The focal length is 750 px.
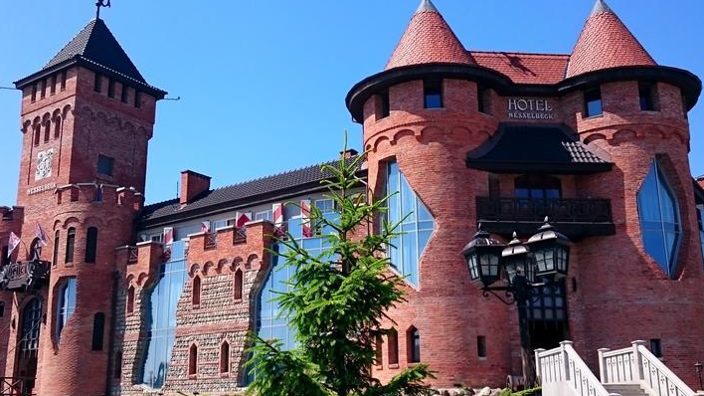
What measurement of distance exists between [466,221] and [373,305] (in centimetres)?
1590

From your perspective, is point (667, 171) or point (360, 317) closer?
point (360, 317)

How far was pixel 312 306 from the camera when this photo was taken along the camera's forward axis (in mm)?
8817

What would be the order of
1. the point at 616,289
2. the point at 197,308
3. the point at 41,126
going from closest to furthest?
the point at 616,289, the point at 197,308, the point at 41,126

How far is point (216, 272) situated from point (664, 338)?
17.8 m

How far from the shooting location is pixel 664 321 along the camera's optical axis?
78.7ft

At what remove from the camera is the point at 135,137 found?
40219mm

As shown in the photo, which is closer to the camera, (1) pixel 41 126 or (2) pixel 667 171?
(2) pixel 667 171

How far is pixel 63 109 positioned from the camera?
3784 cm

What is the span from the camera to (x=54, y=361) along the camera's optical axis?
3322 cm

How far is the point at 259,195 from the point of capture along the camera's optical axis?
32.8m

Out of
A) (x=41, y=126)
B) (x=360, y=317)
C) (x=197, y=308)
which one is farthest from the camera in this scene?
(x=41, y=126)

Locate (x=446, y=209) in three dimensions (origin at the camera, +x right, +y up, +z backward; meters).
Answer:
(3.11, -0.38, -24.63)

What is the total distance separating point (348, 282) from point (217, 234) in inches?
957

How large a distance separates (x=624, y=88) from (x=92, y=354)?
24974 millimetres

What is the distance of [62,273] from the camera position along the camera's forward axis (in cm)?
3425

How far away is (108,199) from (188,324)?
7.81 metres

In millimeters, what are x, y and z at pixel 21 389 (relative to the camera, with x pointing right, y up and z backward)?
(-15827, -9162, -35315)

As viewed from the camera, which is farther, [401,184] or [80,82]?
[80,82]

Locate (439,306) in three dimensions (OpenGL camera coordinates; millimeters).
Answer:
(2750, -3448, -23680)

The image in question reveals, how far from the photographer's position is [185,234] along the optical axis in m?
35.1

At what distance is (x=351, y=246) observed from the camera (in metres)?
9.42

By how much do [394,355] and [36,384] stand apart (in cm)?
1928
